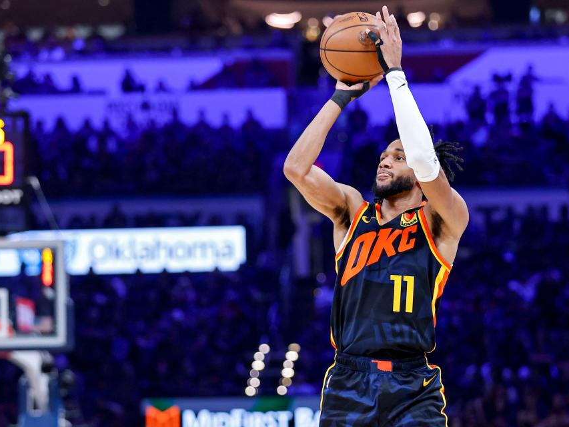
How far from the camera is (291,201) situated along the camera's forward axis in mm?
19875

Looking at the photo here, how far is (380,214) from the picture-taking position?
178 inches

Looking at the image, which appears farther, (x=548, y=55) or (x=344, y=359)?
(x=548, y=55)

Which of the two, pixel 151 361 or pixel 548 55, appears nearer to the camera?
pixel 151 361

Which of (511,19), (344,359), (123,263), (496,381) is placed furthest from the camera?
(511,19)

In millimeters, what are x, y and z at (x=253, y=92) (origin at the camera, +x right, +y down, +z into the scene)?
(-653, -2522, 20384)

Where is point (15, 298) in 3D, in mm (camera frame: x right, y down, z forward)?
(-2902, 918, 10596)

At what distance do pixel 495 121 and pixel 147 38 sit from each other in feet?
25.0

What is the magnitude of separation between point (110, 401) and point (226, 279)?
3527 millimetres

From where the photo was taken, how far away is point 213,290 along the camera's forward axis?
16.7 m

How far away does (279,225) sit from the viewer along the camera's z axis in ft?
62.5

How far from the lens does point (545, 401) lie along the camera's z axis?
1377 centimetres

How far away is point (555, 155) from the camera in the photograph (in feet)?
64.0

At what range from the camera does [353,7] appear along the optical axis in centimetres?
2637

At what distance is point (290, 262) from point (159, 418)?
8.02m

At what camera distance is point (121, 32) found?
2715 centimetres

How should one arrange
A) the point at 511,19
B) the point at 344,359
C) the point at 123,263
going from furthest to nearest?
1. the point at 511,19
2. the point at 123,263
3. the point at 344,359

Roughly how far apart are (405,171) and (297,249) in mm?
14788

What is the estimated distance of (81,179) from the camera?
19.3 m

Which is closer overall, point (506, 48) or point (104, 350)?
point (104, 350)

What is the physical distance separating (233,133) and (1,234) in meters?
10.5

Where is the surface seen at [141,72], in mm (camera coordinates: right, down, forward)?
(-3014, -2966, 20598)

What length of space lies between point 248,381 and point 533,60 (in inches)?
385
